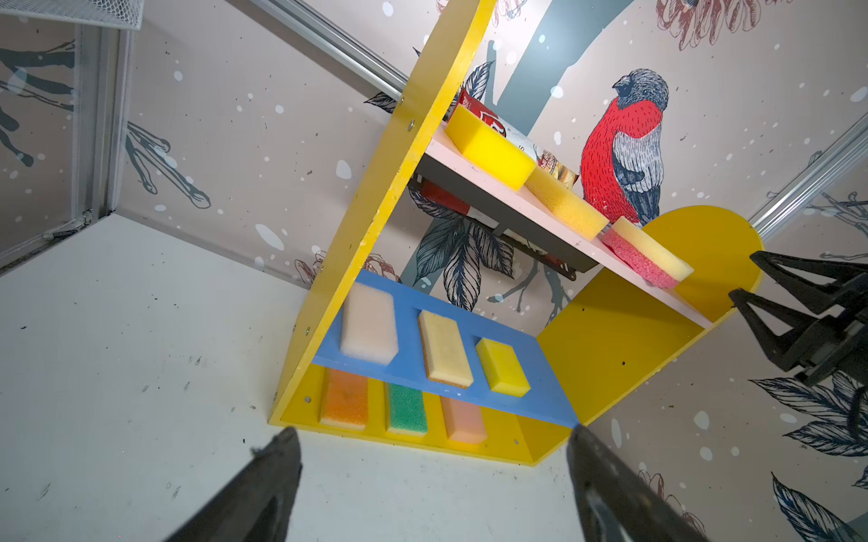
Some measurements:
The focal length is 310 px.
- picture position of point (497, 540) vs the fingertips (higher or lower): lower
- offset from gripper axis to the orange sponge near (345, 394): left by 5 inches; down by 12 inches
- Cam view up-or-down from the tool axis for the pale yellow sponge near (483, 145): up
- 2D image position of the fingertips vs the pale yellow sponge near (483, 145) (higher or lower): lower
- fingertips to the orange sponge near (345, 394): 17 inches
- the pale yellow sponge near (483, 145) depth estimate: 11 inches
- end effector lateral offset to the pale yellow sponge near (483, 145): right by 2 inches
